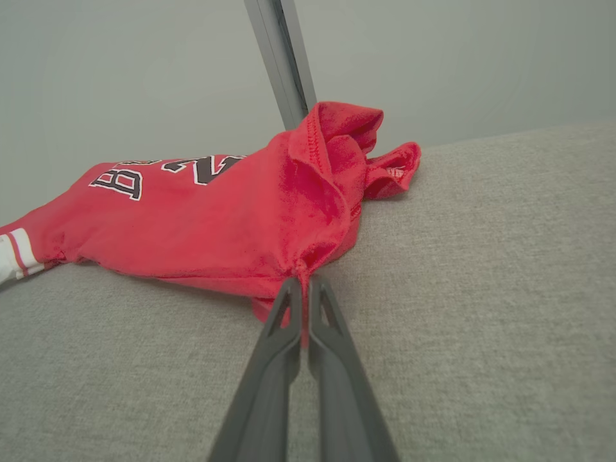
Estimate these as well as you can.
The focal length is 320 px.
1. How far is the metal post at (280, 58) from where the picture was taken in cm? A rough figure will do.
roughly 52 cm
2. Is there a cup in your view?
No, there is no cup in view.
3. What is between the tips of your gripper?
A bit of the red fabric
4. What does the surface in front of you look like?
It is a plain, greyish surface with a fine, fabric-like texture.
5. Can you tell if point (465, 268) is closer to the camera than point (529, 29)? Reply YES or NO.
YES
